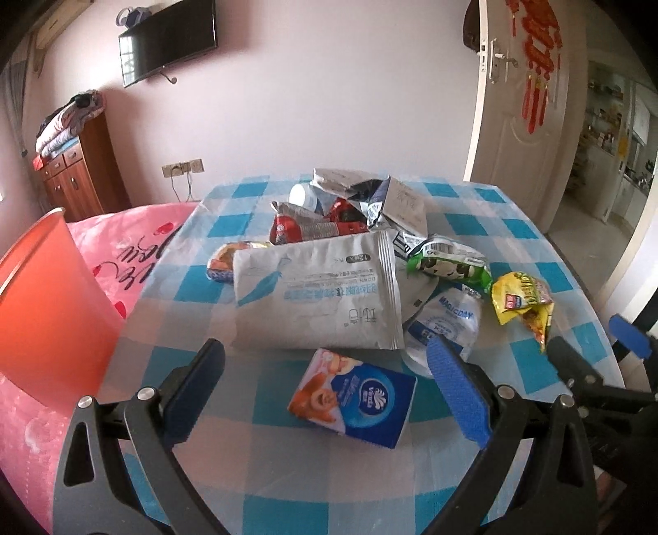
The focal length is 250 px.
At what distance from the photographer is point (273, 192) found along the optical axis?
401mm

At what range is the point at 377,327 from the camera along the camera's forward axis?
0.17 metres

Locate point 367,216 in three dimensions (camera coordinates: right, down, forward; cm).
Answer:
(4.3, -5.4, 25.2)

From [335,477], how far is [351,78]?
144.9 cm

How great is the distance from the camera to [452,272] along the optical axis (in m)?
0.22

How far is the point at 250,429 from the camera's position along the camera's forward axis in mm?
149

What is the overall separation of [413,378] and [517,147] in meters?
1.33

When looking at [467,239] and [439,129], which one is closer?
[467,239]

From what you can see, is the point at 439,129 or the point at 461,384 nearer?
the point at 461,384

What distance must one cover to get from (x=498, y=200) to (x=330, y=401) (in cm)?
46.4

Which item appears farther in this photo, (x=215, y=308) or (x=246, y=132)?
(x=246, y=132)

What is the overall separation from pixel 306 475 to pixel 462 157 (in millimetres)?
1637

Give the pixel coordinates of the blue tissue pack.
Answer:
[354,396]

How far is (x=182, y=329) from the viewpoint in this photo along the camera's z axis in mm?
211

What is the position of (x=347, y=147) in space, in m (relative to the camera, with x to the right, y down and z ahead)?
(0.125, -0.691, 1.312)

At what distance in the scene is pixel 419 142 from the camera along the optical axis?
1246 millimetres

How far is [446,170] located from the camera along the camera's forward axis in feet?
4.39

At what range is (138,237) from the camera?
0.52m
